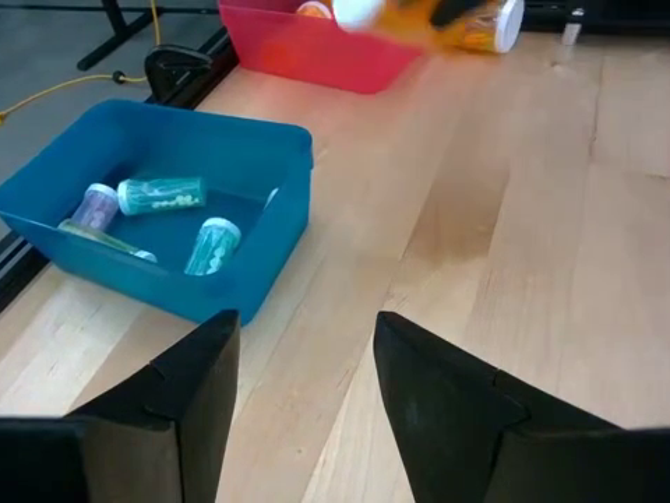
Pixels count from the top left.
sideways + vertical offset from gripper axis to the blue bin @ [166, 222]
Left: 8.9 centimetres and down: 3.9 centimetres
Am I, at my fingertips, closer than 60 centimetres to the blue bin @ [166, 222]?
Yes
